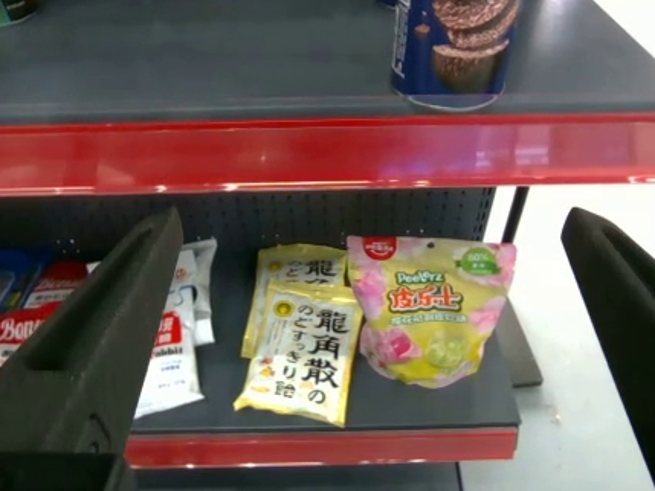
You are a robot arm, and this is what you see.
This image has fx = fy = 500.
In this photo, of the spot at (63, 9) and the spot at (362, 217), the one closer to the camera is the spot at (63, 9).
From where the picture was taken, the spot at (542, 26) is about 14.1 inches away.
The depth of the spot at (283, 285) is 28.2 inches.
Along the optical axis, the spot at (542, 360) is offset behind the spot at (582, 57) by 36.8 inches.
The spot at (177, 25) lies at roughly 15.1 inches from the camera.
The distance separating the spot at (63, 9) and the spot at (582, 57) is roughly 15.7 inches.
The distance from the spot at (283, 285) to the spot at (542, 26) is 18.5 inches.
